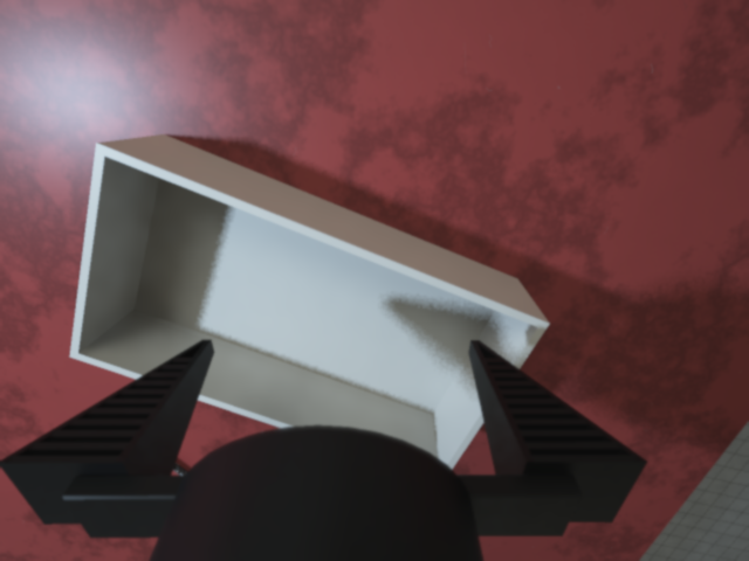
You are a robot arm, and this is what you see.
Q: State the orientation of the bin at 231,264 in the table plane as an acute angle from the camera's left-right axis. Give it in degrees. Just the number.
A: 22
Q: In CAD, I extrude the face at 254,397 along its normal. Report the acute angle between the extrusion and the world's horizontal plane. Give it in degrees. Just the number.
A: 0
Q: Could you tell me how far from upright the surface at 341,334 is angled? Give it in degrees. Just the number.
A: 90
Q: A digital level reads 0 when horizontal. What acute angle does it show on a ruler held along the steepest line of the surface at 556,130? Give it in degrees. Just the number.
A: 0
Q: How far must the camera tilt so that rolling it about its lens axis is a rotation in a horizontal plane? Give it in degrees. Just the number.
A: 23
